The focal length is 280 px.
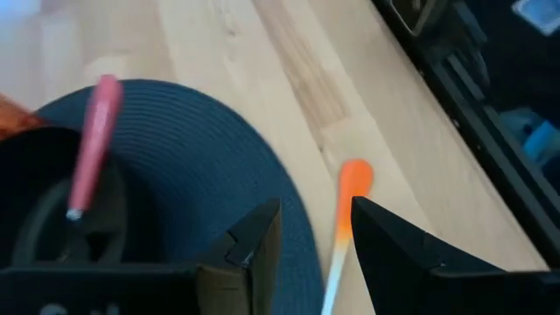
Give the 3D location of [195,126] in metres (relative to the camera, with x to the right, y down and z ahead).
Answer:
(-0.078, -0.030, 0.253)

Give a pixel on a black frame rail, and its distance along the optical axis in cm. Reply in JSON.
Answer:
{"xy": [473, 96], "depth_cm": 20.8}

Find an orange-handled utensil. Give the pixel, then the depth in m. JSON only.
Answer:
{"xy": [352, 189], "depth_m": 0.211}

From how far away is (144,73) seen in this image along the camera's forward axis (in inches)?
11.04

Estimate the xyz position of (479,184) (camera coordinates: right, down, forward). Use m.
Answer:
(0.141, 0.017, 0.201)

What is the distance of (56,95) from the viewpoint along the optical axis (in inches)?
11.52

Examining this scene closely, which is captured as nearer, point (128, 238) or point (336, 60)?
point (128, 238)

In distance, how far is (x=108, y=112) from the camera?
175mm

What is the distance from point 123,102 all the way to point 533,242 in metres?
0.350

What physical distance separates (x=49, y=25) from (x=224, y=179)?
299 millimetres

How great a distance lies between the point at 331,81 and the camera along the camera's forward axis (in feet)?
0.796

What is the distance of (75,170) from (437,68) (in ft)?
1.018

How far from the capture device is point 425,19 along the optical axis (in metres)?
0.200

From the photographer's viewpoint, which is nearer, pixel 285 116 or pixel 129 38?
pixel 285 116

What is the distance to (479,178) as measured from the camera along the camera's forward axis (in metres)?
0.202

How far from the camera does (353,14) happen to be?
0.260 m

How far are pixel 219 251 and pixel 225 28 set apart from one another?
26.6 cm

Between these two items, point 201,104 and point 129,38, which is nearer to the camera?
point 201,104

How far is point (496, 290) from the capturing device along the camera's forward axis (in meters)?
0.040
